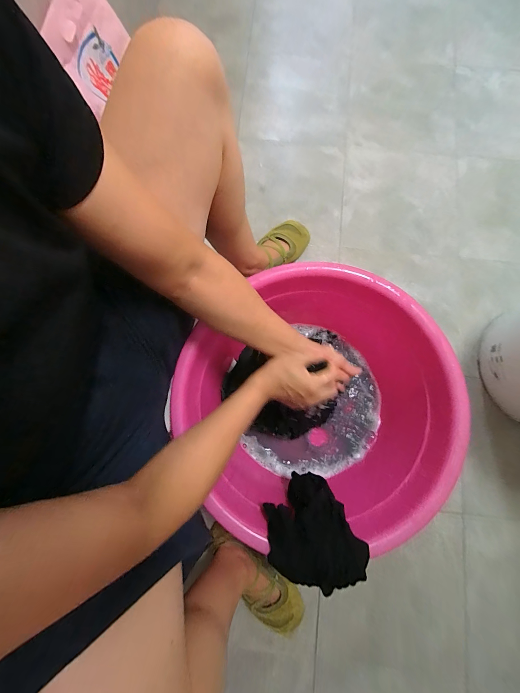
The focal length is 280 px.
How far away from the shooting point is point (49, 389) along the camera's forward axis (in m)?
0.278

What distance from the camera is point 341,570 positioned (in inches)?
15.54

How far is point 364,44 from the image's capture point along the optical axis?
81.0 centimetres

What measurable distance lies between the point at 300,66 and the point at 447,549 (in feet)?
4.268

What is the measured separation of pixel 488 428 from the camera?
62.9 cm

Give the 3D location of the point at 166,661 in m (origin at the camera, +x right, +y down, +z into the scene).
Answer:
(-0.094, 0.317, 0.278)

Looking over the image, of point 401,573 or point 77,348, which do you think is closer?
point 77,348

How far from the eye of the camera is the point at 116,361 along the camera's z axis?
0.335m

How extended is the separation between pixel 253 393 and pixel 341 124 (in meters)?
0.819

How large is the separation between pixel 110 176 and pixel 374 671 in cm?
92.3

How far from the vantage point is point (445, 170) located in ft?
2.450

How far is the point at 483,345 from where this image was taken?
64.2 centimetres

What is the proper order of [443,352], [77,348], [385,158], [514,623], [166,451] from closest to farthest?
[77,348] → [166,451] → [443,352] → [514,623] → [385,158]

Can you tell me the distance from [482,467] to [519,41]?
1217 mm

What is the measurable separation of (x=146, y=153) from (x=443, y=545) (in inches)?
34.17

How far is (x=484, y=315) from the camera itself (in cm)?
67.0

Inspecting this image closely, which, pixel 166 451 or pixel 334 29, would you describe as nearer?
pixel 166 451

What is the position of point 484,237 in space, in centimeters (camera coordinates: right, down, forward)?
(57.5, -27.9, 70.7)

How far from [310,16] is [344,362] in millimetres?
1072

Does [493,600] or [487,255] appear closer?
[493,600]

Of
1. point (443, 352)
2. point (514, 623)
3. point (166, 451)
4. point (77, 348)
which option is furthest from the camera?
point (514, 623)

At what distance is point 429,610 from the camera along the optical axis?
56.5cm

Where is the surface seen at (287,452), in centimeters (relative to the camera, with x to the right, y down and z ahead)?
(6.0, 23.4, 61.1)
